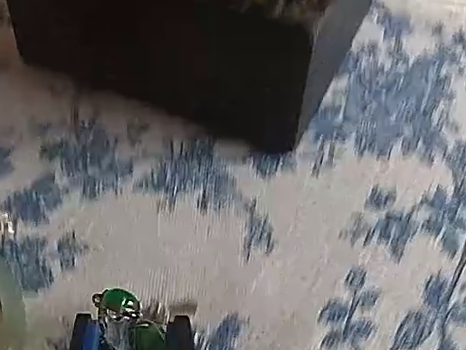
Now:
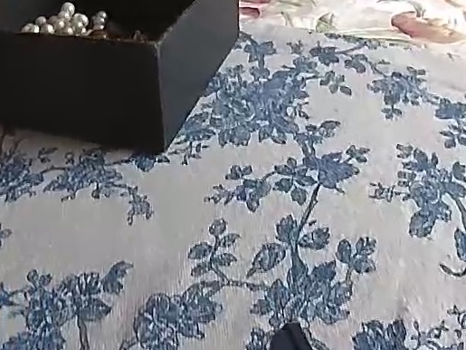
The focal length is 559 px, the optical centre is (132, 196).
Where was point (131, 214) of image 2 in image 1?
[248, 242]
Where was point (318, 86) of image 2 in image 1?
[465, 88]
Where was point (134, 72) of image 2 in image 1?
[279, 53]
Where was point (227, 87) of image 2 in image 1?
[361, 70]
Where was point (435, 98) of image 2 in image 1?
out of view
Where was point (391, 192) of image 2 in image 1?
out of view
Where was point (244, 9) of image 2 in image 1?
out of view
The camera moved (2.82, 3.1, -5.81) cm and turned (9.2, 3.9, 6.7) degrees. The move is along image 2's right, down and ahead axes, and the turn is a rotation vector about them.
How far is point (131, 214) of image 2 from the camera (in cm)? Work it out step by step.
Match in image 1: (248, 242)
Lens distortion: small
With the camera's turn undone = (248, 242) rotated by (-9.2, -3.9, -6.7) degrees = (221, 321)
Shift in y = 321 - 214 = 107 px
Pixels from centre = 321 - 196 = 125 px
Depth = (focal length * move down - pixels from centre * move ahead) / shift = (559 * 3.1 - 125 * (-5.81)) / 107 = (1732.9 - (-726.25)) / 107 = 2459.15 / 107 = 23.0 cm
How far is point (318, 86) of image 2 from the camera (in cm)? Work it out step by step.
Match in image 1: (465, 88)
Lens distortion: too large to triangulate
Depth ~ 28.9 cm
